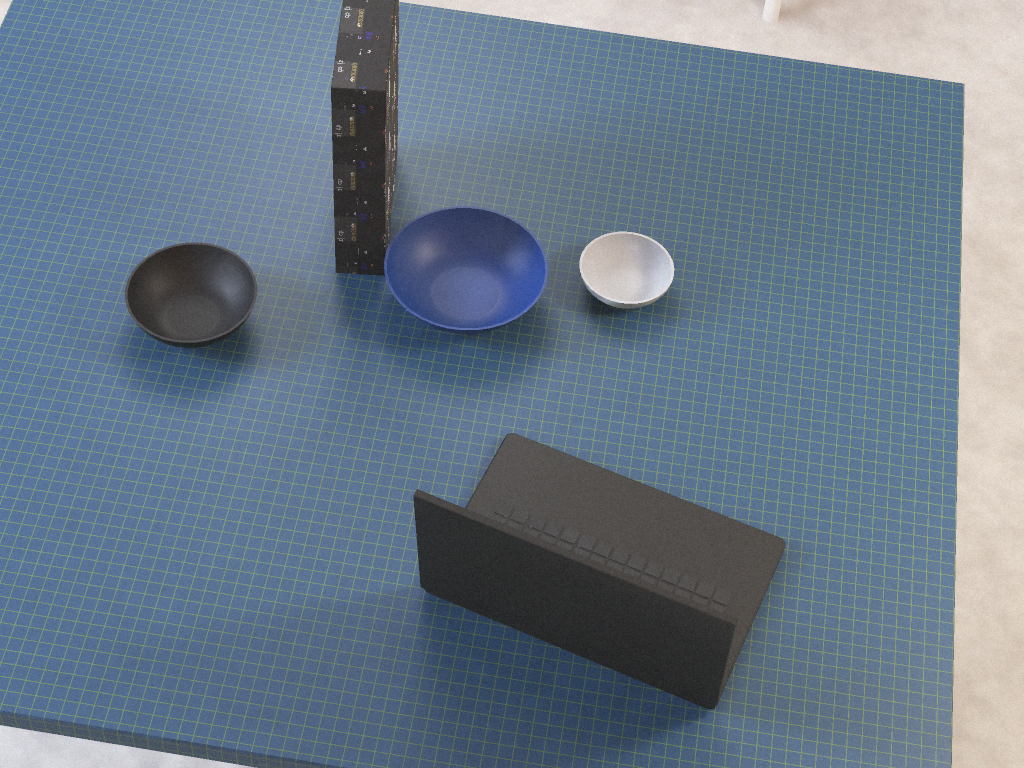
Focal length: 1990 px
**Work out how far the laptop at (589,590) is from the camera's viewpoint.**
Roughly 6.2 feet.

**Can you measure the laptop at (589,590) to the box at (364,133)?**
Roughly 1.9 feet.

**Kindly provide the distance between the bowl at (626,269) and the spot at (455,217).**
Roughly 0.7 feet.

